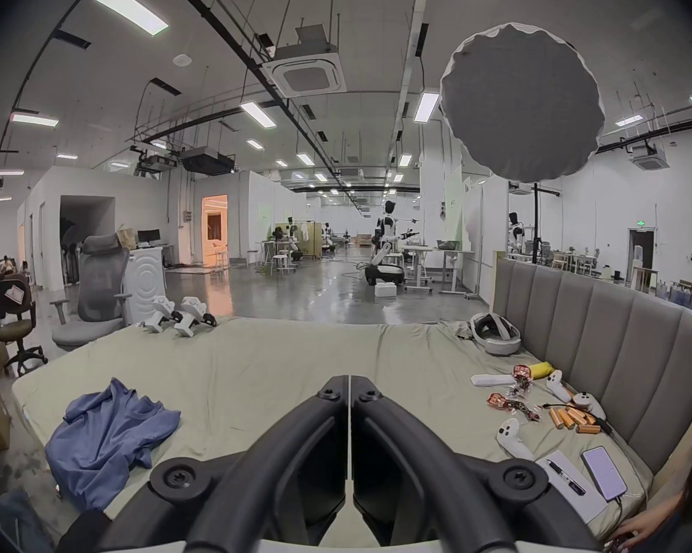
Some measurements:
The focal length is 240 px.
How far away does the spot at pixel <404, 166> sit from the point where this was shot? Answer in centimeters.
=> 708.3
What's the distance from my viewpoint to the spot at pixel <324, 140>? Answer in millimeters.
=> 7766
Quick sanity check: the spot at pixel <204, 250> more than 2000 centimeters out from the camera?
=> no
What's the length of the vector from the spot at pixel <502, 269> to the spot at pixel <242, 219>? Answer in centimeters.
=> 733.8
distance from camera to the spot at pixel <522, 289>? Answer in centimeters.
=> 86.1
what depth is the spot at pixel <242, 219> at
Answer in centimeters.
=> 696.4
